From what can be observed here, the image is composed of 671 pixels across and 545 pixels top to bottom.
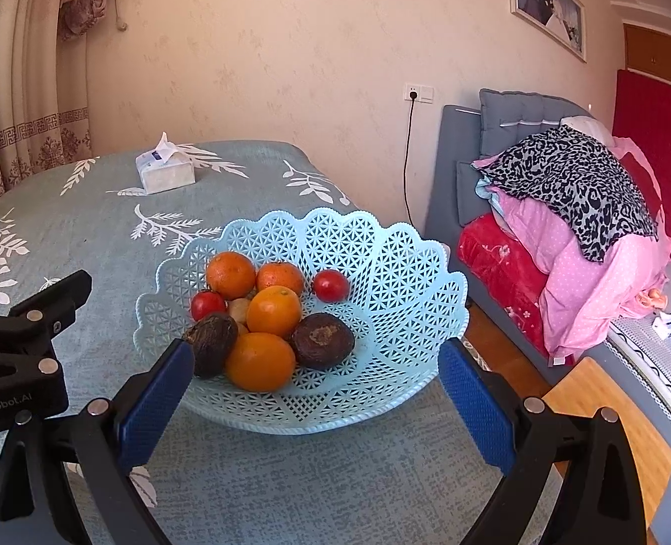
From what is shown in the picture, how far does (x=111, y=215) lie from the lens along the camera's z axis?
365 millimetres

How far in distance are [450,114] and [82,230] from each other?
1.682 meters

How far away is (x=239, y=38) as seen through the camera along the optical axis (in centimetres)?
96.6

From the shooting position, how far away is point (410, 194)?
66.81 inches

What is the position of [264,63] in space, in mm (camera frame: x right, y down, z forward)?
(-291, -891, 1068)

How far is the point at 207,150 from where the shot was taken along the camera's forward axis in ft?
1.988

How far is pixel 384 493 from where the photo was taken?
125 millimetres

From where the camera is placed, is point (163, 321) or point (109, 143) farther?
point (109, 143)

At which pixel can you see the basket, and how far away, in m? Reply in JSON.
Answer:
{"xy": [397, 279], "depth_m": 0.248}

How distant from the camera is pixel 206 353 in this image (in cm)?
15.6

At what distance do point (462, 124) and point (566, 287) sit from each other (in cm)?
100.8

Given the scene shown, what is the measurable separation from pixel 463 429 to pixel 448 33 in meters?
1.804

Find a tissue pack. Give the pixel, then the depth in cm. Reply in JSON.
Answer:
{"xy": [166, 170], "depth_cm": 43.3}

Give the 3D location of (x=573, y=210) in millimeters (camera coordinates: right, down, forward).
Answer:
(920, -220, 901)

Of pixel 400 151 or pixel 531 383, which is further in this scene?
pixel 400 151

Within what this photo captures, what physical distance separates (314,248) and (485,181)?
1.399 metres

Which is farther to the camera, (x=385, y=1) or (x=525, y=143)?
(x=525, y=143)

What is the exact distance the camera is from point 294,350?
19.0 centimetres

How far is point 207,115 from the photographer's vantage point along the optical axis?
1.112m
